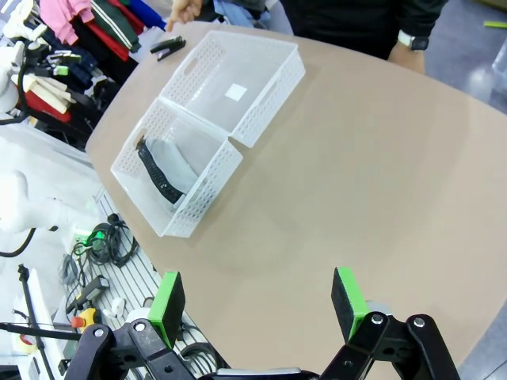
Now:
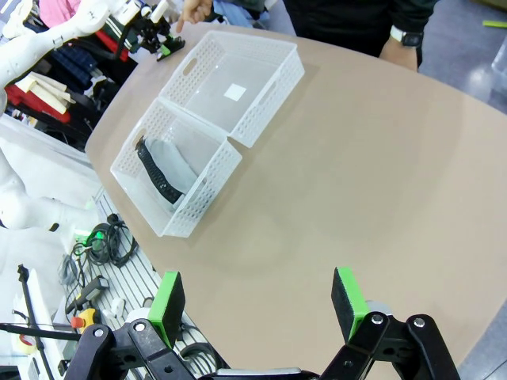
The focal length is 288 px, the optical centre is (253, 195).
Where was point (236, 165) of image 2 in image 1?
[237, 165]
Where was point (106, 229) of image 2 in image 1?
[106, 229]
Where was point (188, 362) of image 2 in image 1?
[188, 361]
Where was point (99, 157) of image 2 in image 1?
[99, 157]
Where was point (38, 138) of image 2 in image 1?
[38, 138]
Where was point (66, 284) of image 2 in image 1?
[67, 284]
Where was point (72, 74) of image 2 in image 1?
[72, 73]
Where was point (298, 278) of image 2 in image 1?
[298, 278]
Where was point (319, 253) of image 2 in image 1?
[320, 254]
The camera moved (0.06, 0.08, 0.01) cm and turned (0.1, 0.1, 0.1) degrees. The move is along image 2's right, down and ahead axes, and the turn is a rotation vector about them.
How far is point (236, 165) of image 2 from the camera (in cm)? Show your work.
Same point in image 1: (237, 165)
Lens distortion: small
Corrected for the turn = (237, 165) rotated by (-0.1, -0.1, -0.1) degrees = (236, 166)
Disparity in y = 166 - 165 = 1 px, too small to triangulate
Estimated depth ~ 54.4 cm
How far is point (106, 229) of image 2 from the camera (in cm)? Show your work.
Same point in image 1: (106, 229)
Lens distortion: too large to triangulate
Estimated depth ~ 90.3 cm
